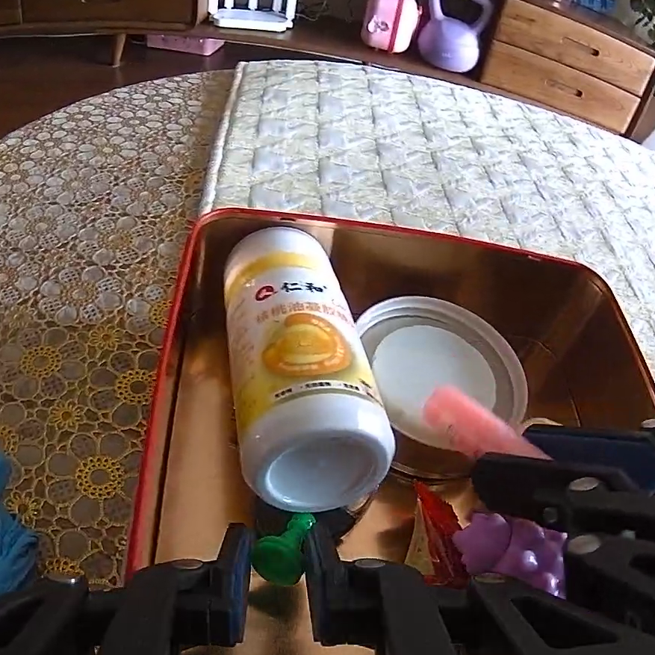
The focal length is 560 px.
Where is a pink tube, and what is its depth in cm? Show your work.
Position in the image: (470, 420)
Edge pixels: (468, 458), (496, 415)
Apparent size = √((496 - 468)² + (458 - 415)²) = 51 px
Physical size ≈ 1.7 cm
Distance = focal length × physical size / apparent size = 560 × 1.7 / 51 = 18.7 cm
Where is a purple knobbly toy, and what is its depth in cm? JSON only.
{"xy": [514, 556], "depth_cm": 15.0}
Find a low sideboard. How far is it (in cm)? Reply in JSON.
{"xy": [357, 48], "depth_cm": 136.5}
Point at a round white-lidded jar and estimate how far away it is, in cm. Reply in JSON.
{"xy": [440, 361], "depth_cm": 21.9}
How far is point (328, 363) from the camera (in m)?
0.158
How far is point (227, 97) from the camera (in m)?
0.403
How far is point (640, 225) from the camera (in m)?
0.374
